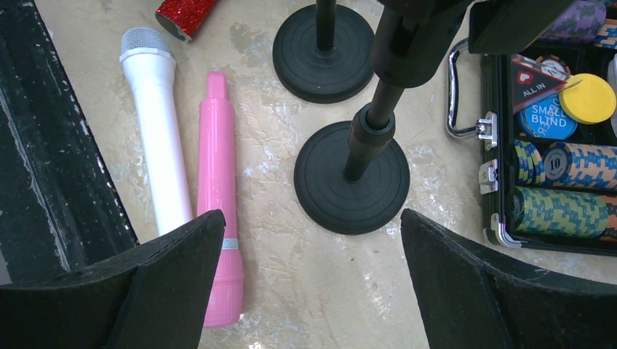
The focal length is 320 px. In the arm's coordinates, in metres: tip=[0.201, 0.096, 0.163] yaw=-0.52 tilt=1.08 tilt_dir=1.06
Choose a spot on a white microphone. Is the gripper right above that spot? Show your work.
White microphone: at (146, 59)
Spot straight below the gripper: (314, 250)
Offset right in the picture ≈ -0.154 m
Offset up in the picture ≈ 0.169 m
Picture right, in the arm's axes = (cos(yaw), sin(yaw)) = (cos(-0.52), sin(-0.52)) = (0.868, -0.497)
Picture up, in the arm's axes = (-sin(yaw), cos(yaw)) = (0.497, 0.868)
Move = offset right × picture right + offset up × picture up = -0.154 × (0.868, -0.497) + 0.169 × (0.497, 0.868) = (-0.050, 0.223) m
New position = tip + move = (0.201, 0.096) + (-0.050, 0.223) = (0.151, 0.319) m
Distance to move = √((-0.050)² + 0.223²) = 0.229 m
Lined up (within 0.02 m)? 0.229 ≥ 0.02, so no
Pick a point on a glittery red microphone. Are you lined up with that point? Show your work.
Glittery red microphone: at (180, 14)
Spot straight below the gripper: (314, 250)
Offset right in the picture ≈ -0.132 m
Offset up in the picture ≈ 0.226 m
Picture right, in the arm's axes = (cos(yaw), sin(yaw)) = (cos(-0.52), sin(-0.52)) = (0.868, -0.497)
Picture up, in the arm's axes = (-sin(yaw), cos(yaw)) = (0.497, 0.868)
Move = offset right × picture right + offset up × picture up = -0.132 × (0.868, -0.497) + 0.226 × (0.497, 0.868) = (-0.002, 0.262) m
New position = tip + move = (0.201, 0.096) + (-0.002, 0.262) = (0.199, 0.358) m
Distance to move = √((-0.002)² + 0.262²) = 0.262 m
Lined up (within 0.02 m)? 0.262 ≥ 0.02, so no
